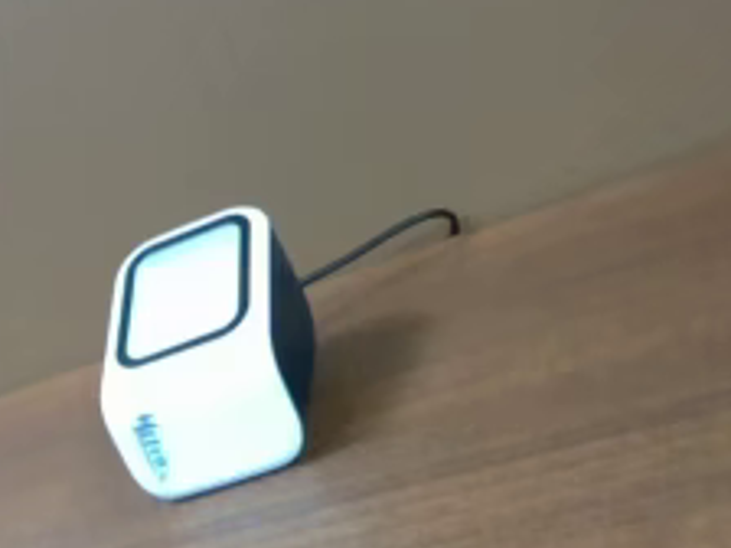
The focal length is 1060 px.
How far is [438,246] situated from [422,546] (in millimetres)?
258

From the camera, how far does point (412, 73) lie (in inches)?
22.99

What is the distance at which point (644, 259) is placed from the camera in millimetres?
506

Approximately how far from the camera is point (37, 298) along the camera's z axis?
682mm

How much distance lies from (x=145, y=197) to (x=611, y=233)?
275mm

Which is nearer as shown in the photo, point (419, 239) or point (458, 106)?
point (458, 106)

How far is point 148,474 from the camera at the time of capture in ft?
1.603

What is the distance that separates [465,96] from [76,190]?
23.9cm

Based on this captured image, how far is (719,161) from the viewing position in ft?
1.843

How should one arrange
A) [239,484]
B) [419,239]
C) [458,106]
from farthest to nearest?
1. [419,239]
2. [458,106]
3. [239,484]

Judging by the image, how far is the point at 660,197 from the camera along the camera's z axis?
55.4 cm

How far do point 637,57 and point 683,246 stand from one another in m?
0.118

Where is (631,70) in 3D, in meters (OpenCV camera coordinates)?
(0.139, -0.105, 0.568)

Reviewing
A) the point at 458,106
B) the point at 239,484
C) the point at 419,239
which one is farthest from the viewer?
the point at 419,239

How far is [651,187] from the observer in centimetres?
56.9

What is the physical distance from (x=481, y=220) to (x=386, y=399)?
163 mm

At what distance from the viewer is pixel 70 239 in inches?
25.97

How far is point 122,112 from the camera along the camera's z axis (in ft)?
2.021

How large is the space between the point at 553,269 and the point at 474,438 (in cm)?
13.0

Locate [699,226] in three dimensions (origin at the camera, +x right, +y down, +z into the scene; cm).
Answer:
(16.0, -2.2, 51.2)

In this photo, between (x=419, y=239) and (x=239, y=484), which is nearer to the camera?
(x=239, y=484)

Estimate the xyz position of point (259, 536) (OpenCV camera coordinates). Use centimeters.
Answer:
(-4.5, 11.2, 44.1)
